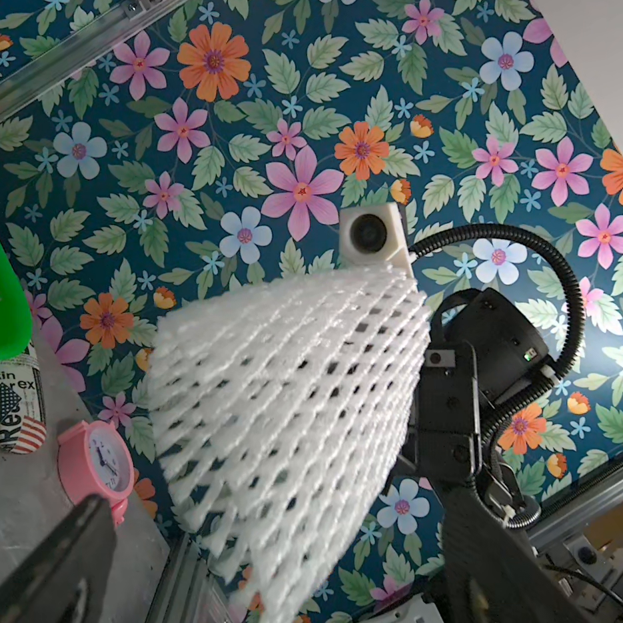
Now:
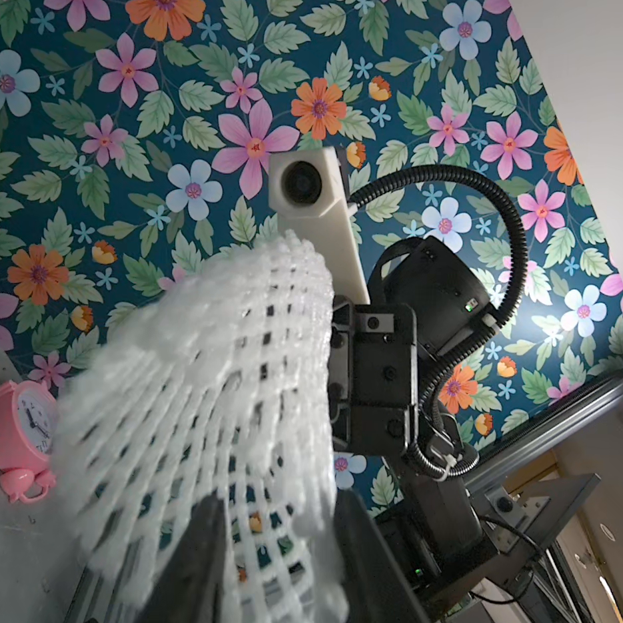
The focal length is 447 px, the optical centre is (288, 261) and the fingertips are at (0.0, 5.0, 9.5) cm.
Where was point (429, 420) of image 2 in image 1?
[488, 466]
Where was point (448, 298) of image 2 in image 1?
[507, 347]
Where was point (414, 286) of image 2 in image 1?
[473, 332]
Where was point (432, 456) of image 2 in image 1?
[490, 504]
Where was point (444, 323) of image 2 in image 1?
[503, 371]
